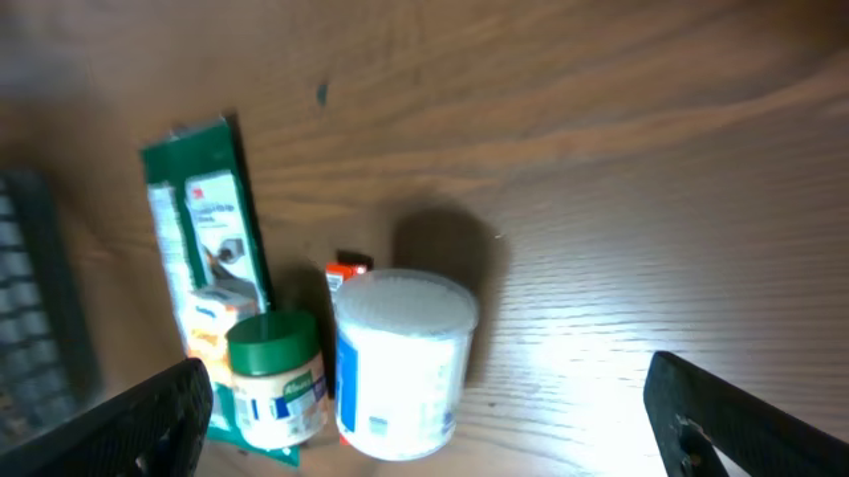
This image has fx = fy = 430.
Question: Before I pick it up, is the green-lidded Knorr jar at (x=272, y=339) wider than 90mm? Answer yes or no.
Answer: no

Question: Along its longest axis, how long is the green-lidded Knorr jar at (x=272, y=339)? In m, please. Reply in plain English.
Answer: The longest measurement of the green-lidded Knorr jar at (x=272, y=339) is around 0.098m.

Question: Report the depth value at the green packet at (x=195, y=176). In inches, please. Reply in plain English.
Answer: The distance from the camera to the green packet at (x=195, y=176) is 14.3in.

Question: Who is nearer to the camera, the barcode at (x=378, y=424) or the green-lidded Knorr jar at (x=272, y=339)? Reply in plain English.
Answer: When the barcode at (x=378, y=424) and the green-lidded Knorr jar at (x=272, y=339) are compared by distance to the camera, the closer is the barcode.

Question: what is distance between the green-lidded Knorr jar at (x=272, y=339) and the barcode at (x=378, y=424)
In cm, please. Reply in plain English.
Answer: In the real scene, the green-lidded Knorr jar at (x=272, y=339) and the barcode at (x=378, y=424) are separated by 10.6cm, point to point.

